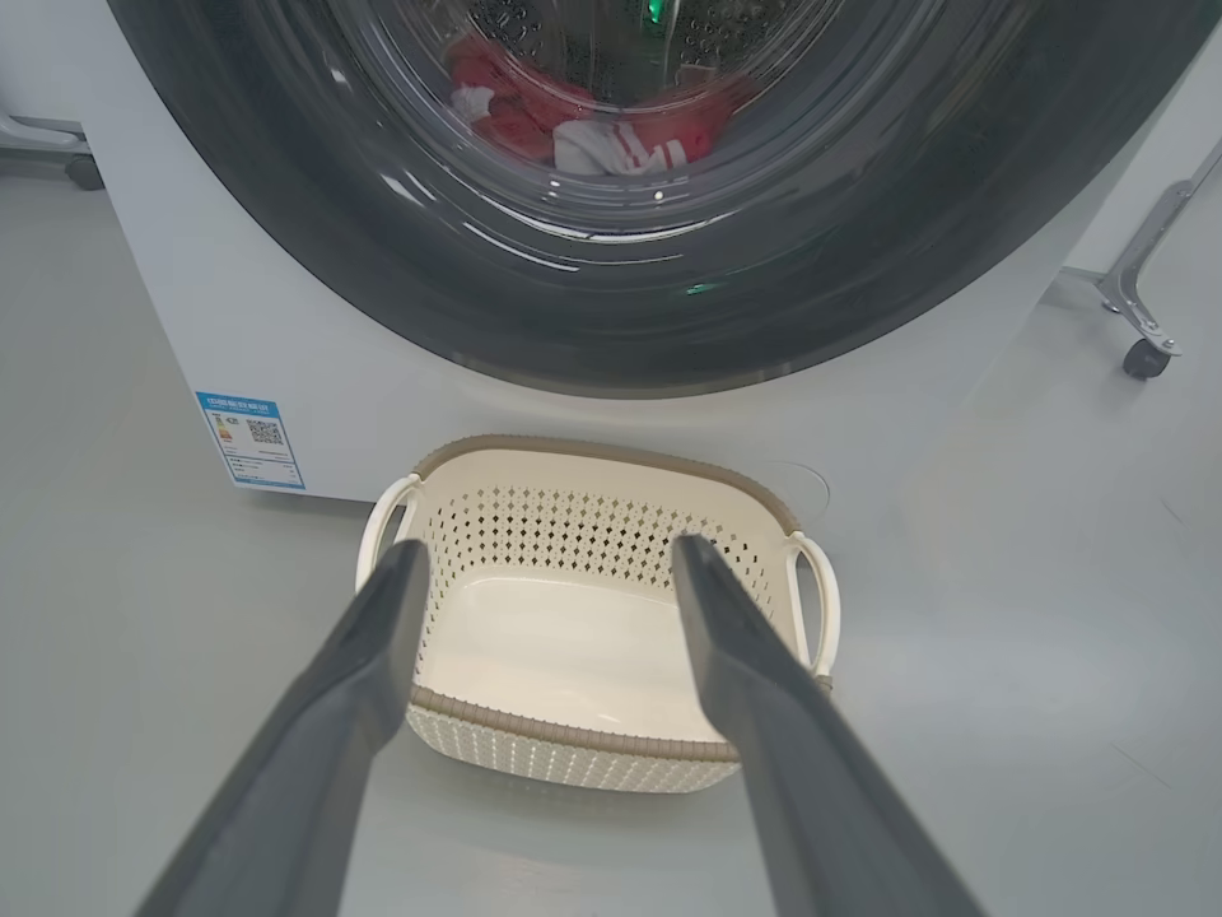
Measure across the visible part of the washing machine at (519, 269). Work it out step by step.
True size ~ 57.3 cm
Edges: (140, 269), (1057, 269)
Size in the image = 1057 - 140 = 917 px
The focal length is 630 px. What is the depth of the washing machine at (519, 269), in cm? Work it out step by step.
Depth = focal length * true size / size in the image = 630 * 57.3 / 917 = 39.4 cm
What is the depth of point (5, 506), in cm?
55.4
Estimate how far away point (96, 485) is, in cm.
57.9
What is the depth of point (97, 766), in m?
0.418
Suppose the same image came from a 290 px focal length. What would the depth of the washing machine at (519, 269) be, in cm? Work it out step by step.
Depth = focal length * true size / size in the image = 290 * 57.3 / 917 = 18.1 cm
